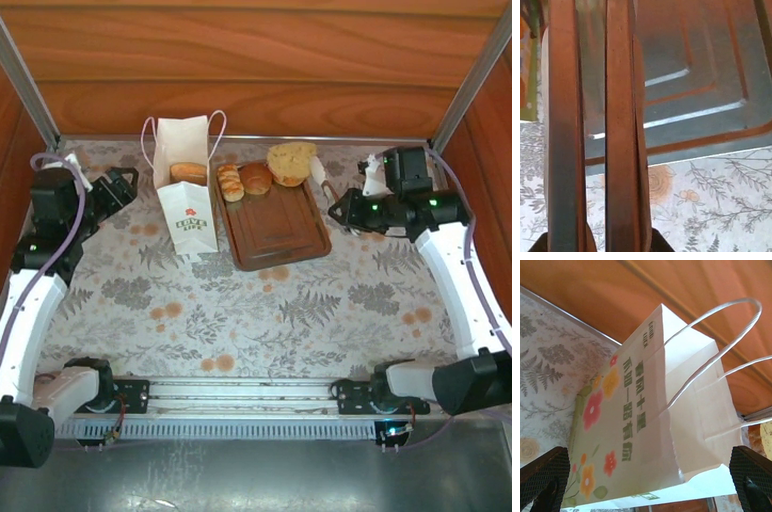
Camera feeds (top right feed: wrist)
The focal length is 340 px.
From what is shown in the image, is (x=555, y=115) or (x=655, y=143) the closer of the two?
(x=555, y=115)

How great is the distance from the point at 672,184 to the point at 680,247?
0.202 feet

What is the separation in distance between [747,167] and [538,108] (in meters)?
0.258

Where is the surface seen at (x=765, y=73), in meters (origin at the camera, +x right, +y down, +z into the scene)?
(0.106, -0.047, 0.330)

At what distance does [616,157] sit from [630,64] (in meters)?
0.023

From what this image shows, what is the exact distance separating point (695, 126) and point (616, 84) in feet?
0.889

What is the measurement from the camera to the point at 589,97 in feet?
1.301

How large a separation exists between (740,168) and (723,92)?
2.86 inches

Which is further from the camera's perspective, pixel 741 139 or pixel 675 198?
pixel 675 198

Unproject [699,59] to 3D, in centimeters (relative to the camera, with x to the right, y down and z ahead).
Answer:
(5.2, -6.6, 35.3)

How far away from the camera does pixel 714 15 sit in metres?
0.351

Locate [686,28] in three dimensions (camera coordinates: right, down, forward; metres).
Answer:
(0.040, -0.099, 0.360)

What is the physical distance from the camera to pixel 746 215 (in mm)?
326

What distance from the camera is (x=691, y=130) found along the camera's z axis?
0.350 m

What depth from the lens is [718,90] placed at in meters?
0.344

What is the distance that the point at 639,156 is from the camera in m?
0.081

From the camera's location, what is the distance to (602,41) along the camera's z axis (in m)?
0.395

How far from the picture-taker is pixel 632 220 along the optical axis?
0.077 metres

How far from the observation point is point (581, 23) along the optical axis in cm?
40.8

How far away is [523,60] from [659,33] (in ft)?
0.557

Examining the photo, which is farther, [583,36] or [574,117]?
[583,36]

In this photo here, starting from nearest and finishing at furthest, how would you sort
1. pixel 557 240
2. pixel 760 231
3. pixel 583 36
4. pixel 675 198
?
pixel 557 240
pixel 760 231
pixel 675 198
pixel 583 36

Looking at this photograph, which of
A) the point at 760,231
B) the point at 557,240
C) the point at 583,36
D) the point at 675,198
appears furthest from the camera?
the point at 583,36
